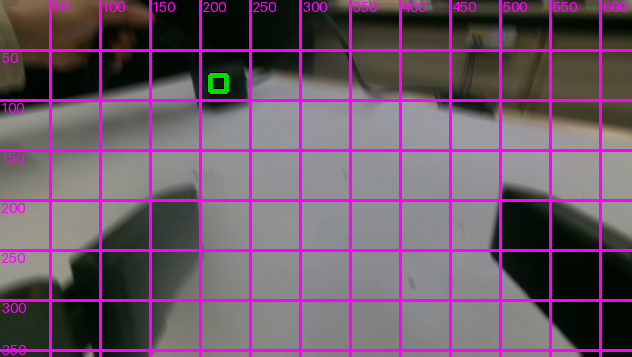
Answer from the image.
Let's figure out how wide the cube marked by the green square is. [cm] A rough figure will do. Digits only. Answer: 7
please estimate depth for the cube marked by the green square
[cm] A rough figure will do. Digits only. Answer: 43
